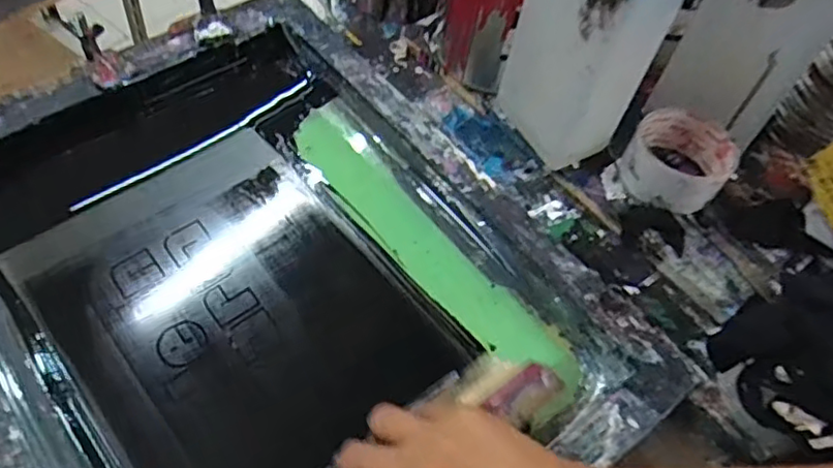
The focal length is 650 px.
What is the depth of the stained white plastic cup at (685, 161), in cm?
54.8
